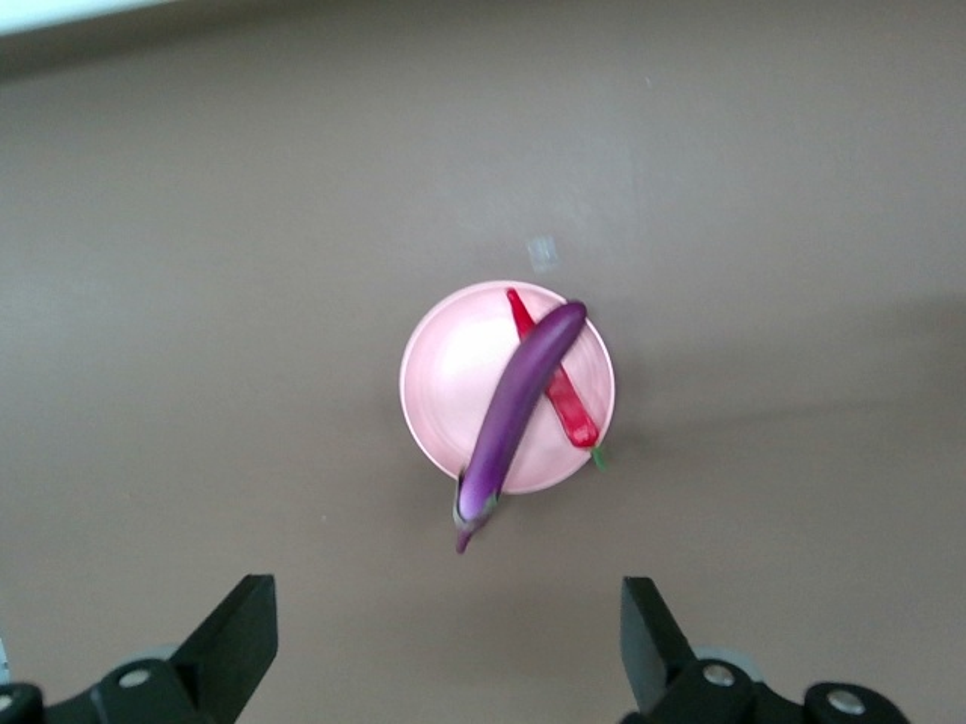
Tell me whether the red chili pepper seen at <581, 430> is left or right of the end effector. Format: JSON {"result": "right"}
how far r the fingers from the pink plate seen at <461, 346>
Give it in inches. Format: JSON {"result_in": 15.8}
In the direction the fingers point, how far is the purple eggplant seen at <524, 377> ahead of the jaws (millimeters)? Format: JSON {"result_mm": 346}
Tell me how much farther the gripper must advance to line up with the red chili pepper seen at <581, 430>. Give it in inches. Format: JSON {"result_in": 14.1}
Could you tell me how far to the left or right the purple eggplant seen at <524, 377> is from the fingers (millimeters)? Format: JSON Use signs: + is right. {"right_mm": 41}
